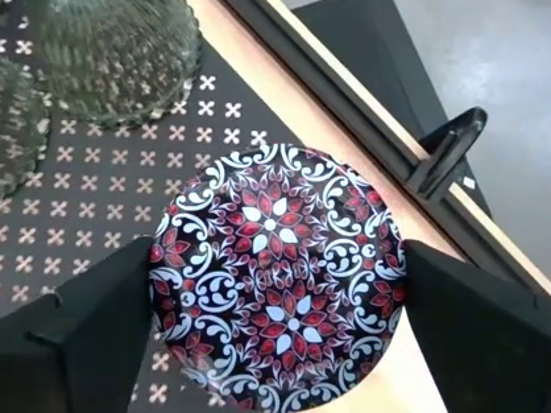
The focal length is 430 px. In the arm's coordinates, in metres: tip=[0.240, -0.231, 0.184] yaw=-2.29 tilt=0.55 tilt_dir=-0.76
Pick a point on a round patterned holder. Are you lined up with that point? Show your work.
Round patterned holder: at (277, 260)
Where the gripper would land: (283, 259)
Error right in the image ≈ -0.003 m
Error up in the image ≈ 0.000 m
Image right, in the arm's axes = (cos(yaw), sin(yaw)) = (cos(-2.29), sin(-2.29)) = (-0.659, -0.752)
Image up, in the arm's axes = (-sin(yaw), cos(yaw)) = (0.752, -0.659)
Move = error right × image right + error up × image up = -0.003 × (-0.659, -0.752) + 0.000 × (0.752, -0.659) = (0.002, 0.002) m
Target = tip + move = (0.240, -0.231) + (0.002, 0.002) = (0.242, -0.229) m
Distance to move = √(0.002² + 0.002²) = 0.003 m
Lined up (within 0.02 m)? 0.003 < 0.02, so yes
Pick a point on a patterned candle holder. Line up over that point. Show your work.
Patterned candle holder: at (116, 32)
Where the gripper would land: (283, 259)
Error right in the image ≈ -0.051 m
Error up in the image ≈ 0.071 m
Image right, in the arm's axes = (cos(yaw), sin(yaw)) = (cos(-2.29), sin(-2.29)) = (-0.659, -0.752)
Image up, in the arm's axes = (-sin(yaw), cos(yaw)) = (0.752, -0.659)
Move = error right × image right + error up × image up = -0.051 × (-0.659, -0.752) + 0.071 × (0.752, -0.659) = (0.087, -0.008) m
Target = tip + move = (0.240, -0.231) + (0.087, -0.008) = (0.327, -0.239) m
Distance to move = √(0.087² + (-0.008)²) = 0.087 m
Lined up already (within 0.02 m)? 0.087 ≥ 0.02, so no
